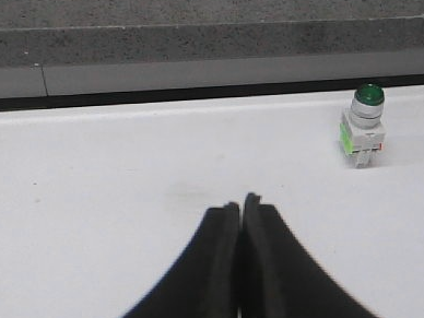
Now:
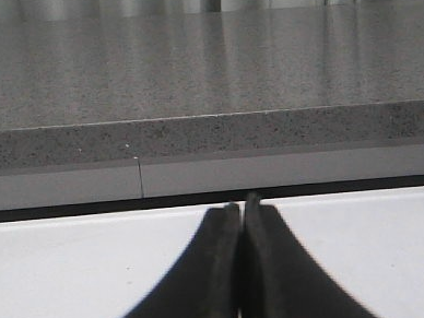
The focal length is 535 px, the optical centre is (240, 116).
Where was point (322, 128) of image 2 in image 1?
[233, 43]
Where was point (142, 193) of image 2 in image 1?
[47, 93]
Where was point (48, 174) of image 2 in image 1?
out of view
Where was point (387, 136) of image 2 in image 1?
[296, 51]
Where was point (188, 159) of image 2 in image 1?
[94, 65]
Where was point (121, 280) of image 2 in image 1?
[29, 198]
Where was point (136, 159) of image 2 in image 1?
[36, 65]
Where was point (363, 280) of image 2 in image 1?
hidden
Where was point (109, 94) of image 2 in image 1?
out of view
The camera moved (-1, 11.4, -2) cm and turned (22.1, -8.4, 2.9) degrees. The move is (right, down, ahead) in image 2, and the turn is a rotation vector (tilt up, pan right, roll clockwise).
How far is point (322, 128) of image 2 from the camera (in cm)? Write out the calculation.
In image 1: (233, 43)
Lens distortion: small
Without the rotation = (233, 43) rotated by (-22.1, 8.4, -2.9) degrees = (315, 252)
Parallax in y = 252 - 128 = 124 px
Pixels from centre = 252 - 116 = 136 px
Depth = (focal length * move down - pixels from centre * move ahead) / parallax = (535 * 11.4 - 136 * (-2)) / 124 = (6099 - (-272)) / 124 = 6371 / 124 = 51.4 cm
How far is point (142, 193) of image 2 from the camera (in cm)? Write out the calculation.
In image 1: (47, 93)
Lens distortion: small
Without the rotation = (47, 93) rotated by (-22.1, 8.4, -2.9) degrees = (128, 312)
Parallax in y = 312 - 193 = 119 px
Pixels from centre = 312 - 116 = 196 px
Depth = (focal length * move down - pixels from centre * move ahead) / parallax = (535 * 11.4 - 196 * (-2)) / 119 = (6099 - (-392)) / 119 = 6491 / 119 = 54.5 cm
